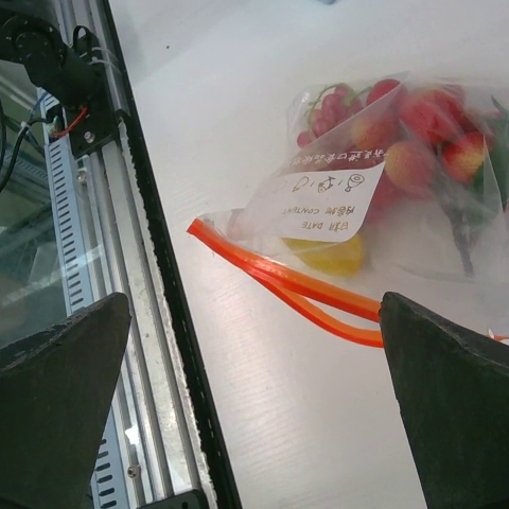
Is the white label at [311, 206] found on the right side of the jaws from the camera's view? yes
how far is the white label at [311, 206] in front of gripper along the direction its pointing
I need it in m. 0.10m
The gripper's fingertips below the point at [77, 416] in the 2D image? no
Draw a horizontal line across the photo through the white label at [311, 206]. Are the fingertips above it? no
